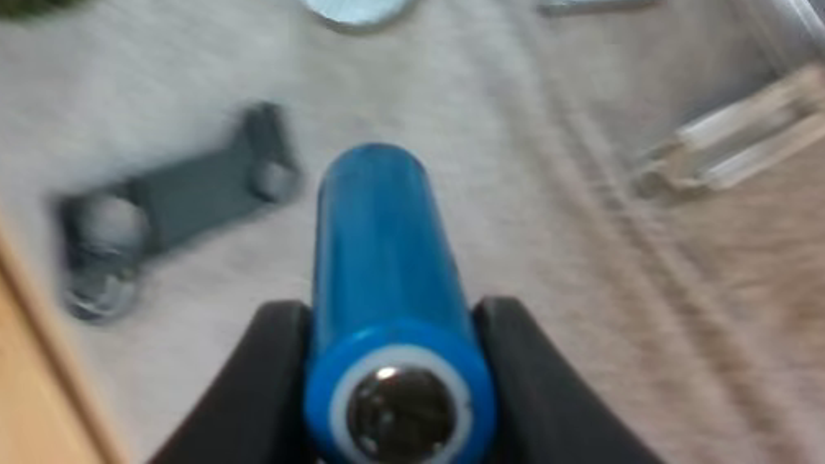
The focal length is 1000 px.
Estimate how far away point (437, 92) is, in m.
0.381
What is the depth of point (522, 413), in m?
0.082
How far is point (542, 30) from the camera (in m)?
0.379
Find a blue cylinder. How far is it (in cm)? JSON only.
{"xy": [389, 312], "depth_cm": 9.1}
